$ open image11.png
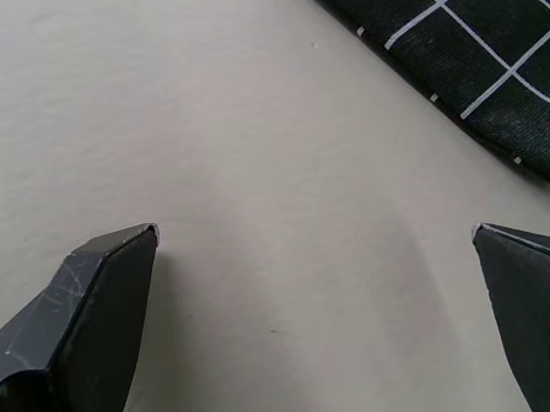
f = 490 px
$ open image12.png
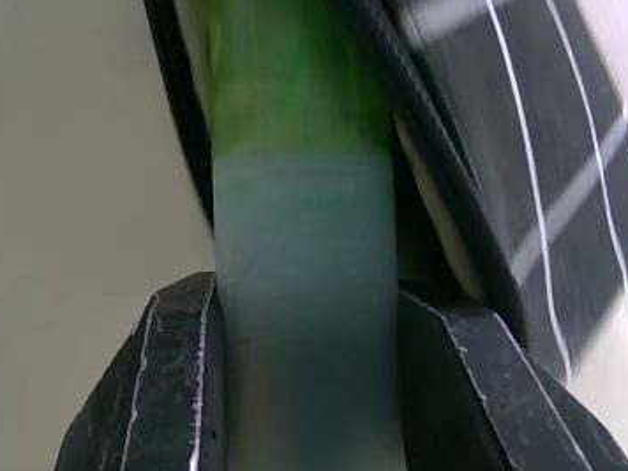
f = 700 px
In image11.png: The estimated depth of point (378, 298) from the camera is 12.2 centimetres.
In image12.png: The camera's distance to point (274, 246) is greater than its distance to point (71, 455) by 2.5 centimetres.
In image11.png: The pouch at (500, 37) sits 16.9 centimetres from the camera.
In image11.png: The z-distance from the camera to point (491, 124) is 15.2 centimetres.
